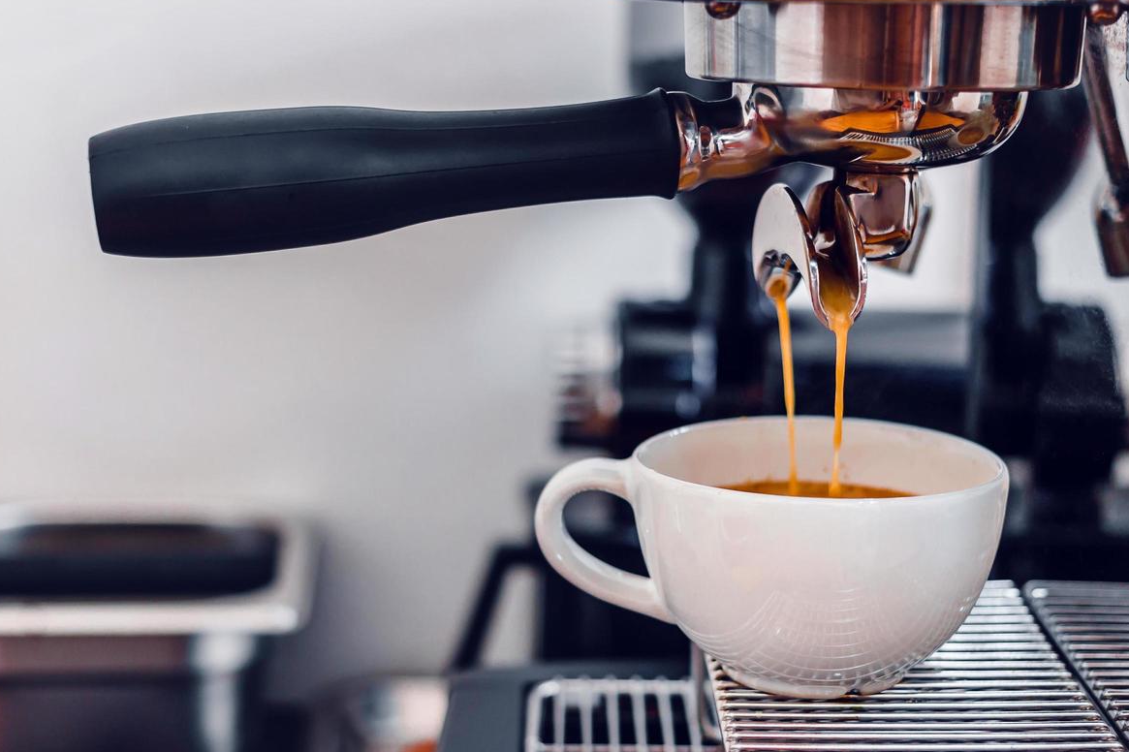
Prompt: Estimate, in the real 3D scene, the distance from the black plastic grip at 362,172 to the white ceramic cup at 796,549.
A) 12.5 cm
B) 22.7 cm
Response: A

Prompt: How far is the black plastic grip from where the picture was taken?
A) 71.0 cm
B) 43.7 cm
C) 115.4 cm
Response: B

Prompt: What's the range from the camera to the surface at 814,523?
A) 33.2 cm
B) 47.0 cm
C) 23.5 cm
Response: B

